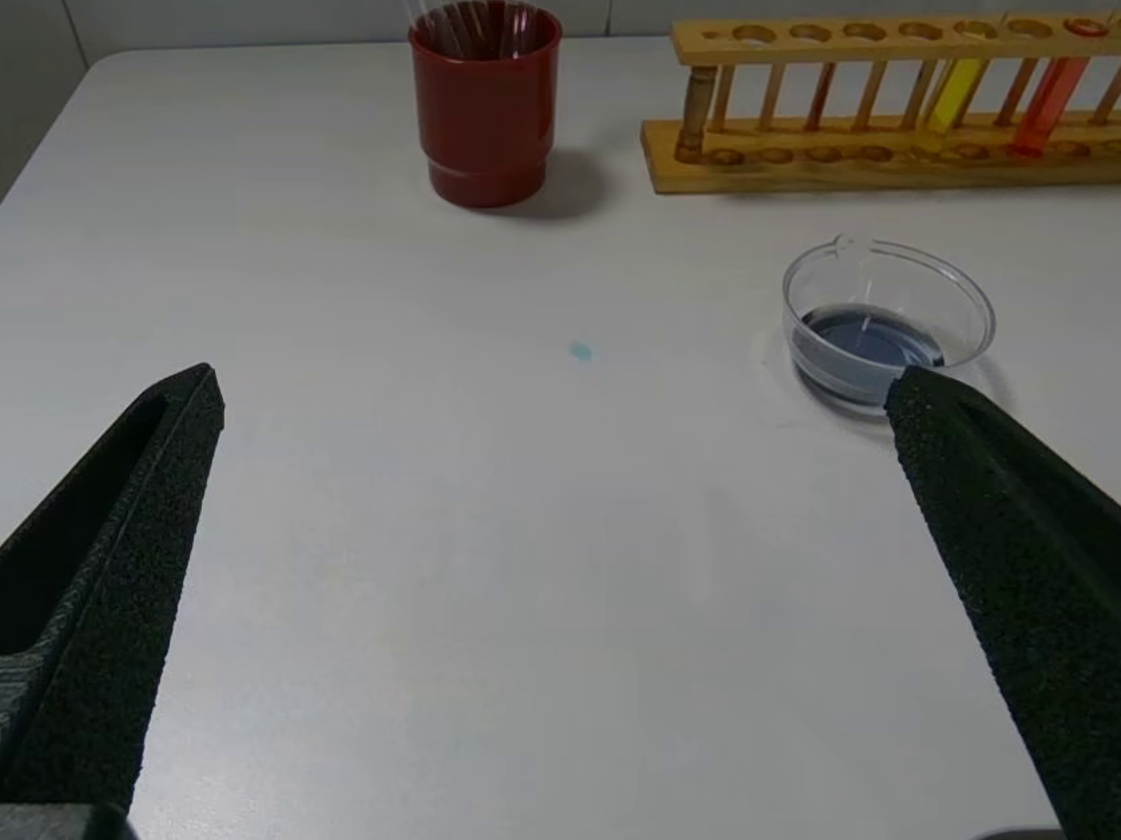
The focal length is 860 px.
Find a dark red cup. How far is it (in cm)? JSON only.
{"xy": [484, 99], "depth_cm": 44.2}
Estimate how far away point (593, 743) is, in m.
0.29
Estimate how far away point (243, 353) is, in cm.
41.5
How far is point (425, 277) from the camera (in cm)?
45.1
